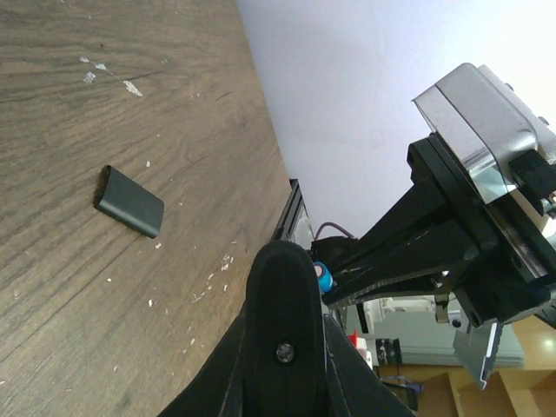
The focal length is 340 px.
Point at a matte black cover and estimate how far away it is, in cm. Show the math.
Location: (120, 197)
Opposite edges: (98, 184), (162, 219)
Size in pixels = √((162 − 98)² + (219 − 184)²) = 73 px
True size ≈ 6.1 cm
Depth = focal length × true size ÷ size in pixels = 340 × 6.1 ÷ 73 = 28.4 cm
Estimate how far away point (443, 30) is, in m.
0.635
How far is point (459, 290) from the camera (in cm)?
19.8
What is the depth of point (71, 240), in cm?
23.1
